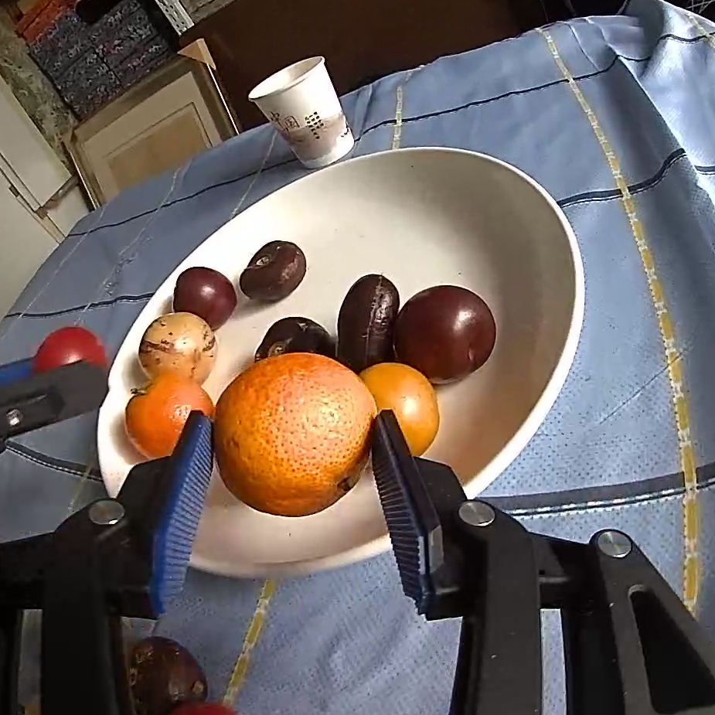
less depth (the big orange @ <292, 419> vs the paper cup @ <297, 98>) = big orange
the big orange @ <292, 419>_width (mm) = 41
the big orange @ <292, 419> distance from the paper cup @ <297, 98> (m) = 0.31
